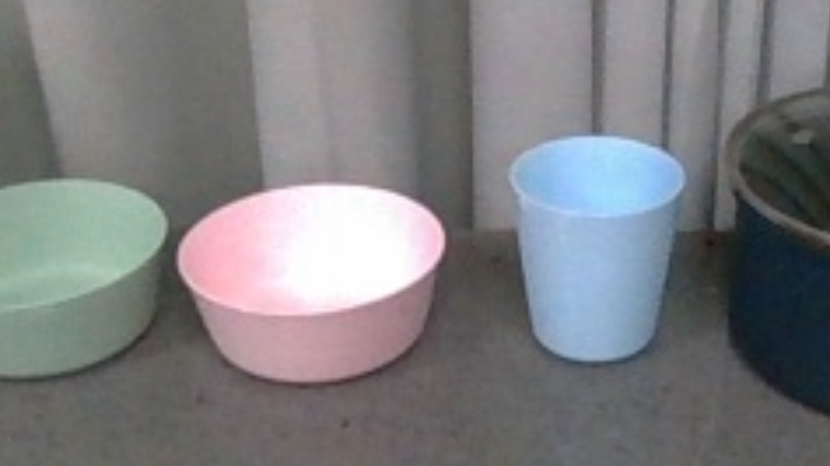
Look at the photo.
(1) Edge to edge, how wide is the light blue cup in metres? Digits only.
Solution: 0.062
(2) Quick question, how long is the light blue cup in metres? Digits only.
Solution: 0.102
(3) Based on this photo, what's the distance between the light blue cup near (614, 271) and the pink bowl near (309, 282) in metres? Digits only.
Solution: 0.156
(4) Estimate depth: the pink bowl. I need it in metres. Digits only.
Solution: 0.657
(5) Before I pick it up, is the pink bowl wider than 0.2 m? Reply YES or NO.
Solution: NO
